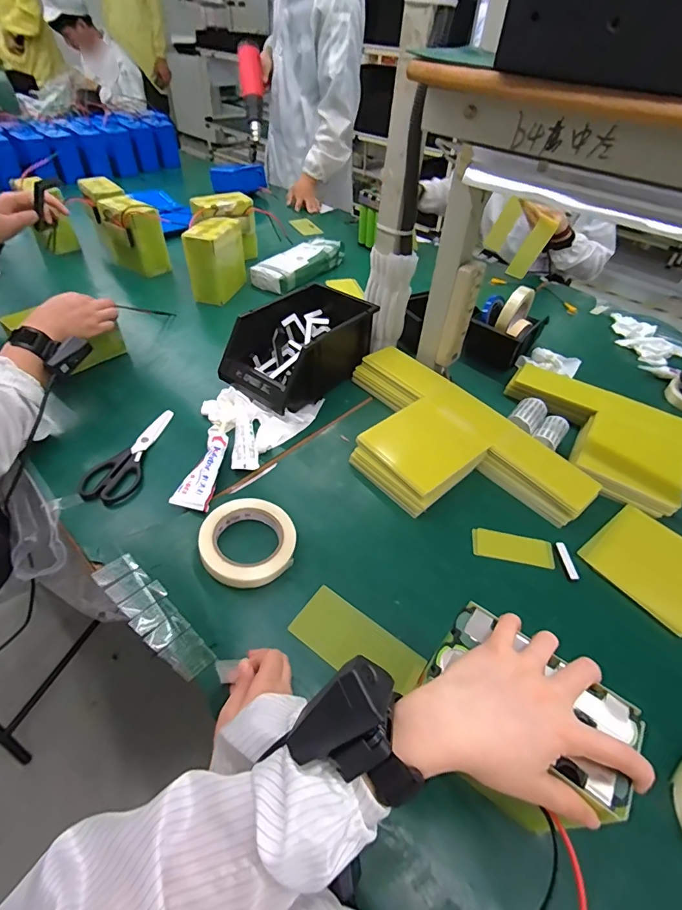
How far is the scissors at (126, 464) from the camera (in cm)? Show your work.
Edge pixels: (77, 492), (173, 417)
Actual size across the line of sight ≈ 18.5 cm
Apparent size = √((173 - 77)² + (492 - 417)²) = 122 px
Focal length ≈ 420 px
Distance from the camera = focal length · actual size / apparent size = 420 · 18.5 / 122 = 63.7 cm
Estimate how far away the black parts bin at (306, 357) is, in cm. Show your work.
Edge pixels: (320, 284), (272, 411)
Actual size across the line of sight ≈ 24.4 cm
Apparent size = √((320 - 272)² + (411 - 284)²) = 136 px
Distance from the camera = focal length · actual size / apparent size = 420 · 24.4 / 136 = 75.4 cm
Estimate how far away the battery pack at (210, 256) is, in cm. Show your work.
Edge pixels: (216, 217), (216, 306)
Actual size across the line of sight ≈ 20.7 cm
Apparent size = 306 - 217 = 89 px
Distance from the camera = focal length · actual size / apparent size = 420 · 20.7 / 89 = 97.7 cm
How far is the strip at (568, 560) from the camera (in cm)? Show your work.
Edge pixels: (557, 541), (575, 581)
Actual size across the line of sight ≈ 5.7 cm
Apparent size = √((575 - 557)² + (581 - 541)²) = 44 px
Distance from the camera = focal length · actual size / apparent size = 420 · 5.7 / 44 = 54.4 cm
